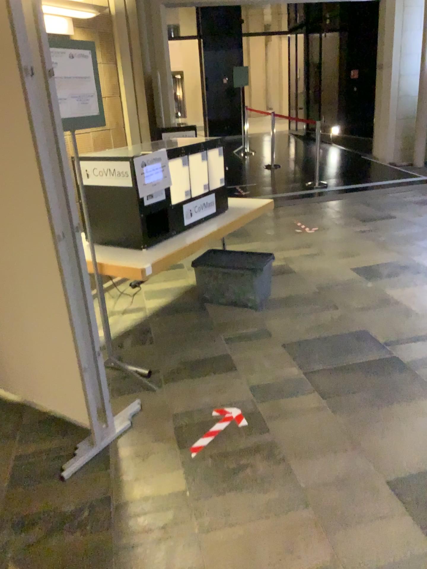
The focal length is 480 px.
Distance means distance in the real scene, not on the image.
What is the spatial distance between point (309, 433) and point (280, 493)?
1.32ft

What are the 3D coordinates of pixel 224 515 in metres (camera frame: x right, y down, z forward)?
(0.05, 0.92, 1.84)

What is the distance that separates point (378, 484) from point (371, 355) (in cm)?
104

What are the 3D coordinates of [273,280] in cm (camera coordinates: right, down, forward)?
(52, 2, 409)

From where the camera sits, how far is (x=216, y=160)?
3.33 metres

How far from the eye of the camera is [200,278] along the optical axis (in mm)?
3711

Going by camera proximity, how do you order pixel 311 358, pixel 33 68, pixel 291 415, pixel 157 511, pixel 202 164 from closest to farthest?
pixel 33 68 < pixel 157 511 < pixel 291 415 < pixel 311 358 < pixel 202 164

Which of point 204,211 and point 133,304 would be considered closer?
point 204,211

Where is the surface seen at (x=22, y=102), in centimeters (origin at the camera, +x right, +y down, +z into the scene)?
(-71, -66, 178)

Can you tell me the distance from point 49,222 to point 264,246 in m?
3.33

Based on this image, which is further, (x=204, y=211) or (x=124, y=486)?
(x=204, y=211)

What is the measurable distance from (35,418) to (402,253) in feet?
11.5

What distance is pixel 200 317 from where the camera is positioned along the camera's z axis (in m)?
3.51

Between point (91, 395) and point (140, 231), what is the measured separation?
997 mm

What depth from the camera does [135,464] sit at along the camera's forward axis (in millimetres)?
2123

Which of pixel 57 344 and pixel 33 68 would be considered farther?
pixel 57 344

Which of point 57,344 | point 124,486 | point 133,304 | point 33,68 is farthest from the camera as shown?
point 133,304

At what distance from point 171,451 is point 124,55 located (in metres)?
3.31

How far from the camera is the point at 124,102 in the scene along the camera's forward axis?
4.10 m

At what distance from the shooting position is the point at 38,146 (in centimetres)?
176

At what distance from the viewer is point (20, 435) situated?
237cm

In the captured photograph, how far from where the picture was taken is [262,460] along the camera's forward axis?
2.10 meters

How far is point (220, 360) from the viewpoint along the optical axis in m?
2.94
